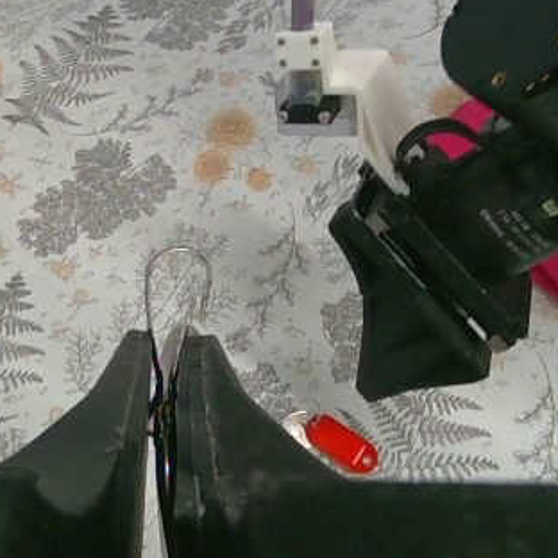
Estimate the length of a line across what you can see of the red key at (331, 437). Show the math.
Actual size ≈ 5.0 cm
Edges: (307, 422), (376, 466)
Size in the image = √((376 - 307)² + (466 - 422)²) = 82 px
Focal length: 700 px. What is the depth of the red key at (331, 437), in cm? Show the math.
Depth = focal length · actual size / size in the image = 700 · 5.0 / 82 = 42.7 cm
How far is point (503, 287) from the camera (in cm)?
30.7
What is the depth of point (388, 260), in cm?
30.5
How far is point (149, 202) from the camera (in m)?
0.542
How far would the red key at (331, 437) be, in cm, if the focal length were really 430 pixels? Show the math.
Depth = focal length · actual size / size in the image = 430 · 5.0 / 82 = 26.2 cm
